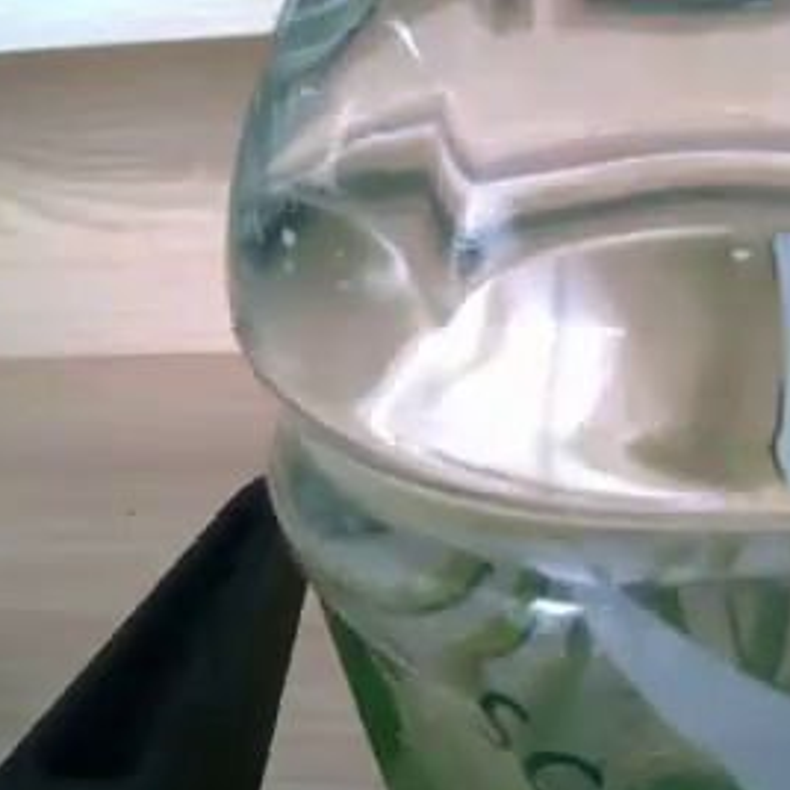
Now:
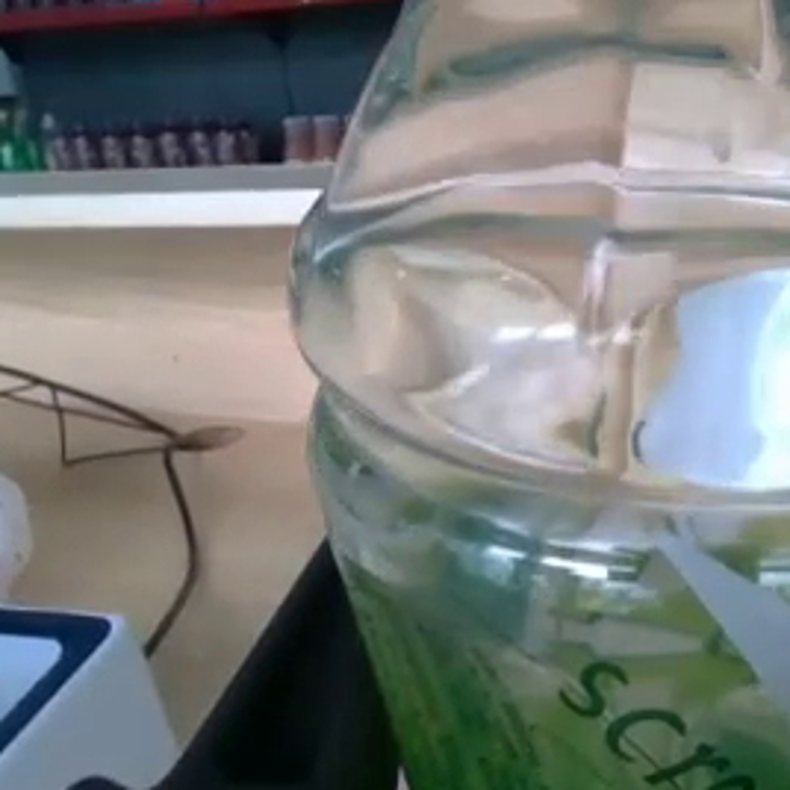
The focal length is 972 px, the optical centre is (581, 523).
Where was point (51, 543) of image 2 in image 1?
out of view
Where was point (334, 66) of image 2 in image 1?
out of view
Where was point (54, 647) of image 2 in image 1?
out of view
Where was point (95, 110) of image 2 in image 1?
out of view
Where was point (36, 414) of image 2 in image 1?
out of view
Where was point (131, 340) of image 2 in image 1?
out of view
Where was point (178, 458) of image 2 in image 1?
out of view
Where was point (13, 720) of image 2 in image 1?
out of view
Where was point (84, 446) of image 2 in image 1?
out of view
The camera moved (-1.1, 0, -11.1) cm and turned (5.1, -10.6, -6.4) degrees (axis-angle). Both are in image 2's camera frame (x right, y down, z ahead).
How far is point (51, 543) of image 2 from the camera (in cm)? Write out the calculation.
In image 1: out of view, so can't triangulate
Depth ≈ 55.4 cm
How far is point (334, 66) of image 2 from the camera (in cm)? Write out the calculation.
In image 1: out of view, so can't triangulate
Depth ≈ 205.1 cm
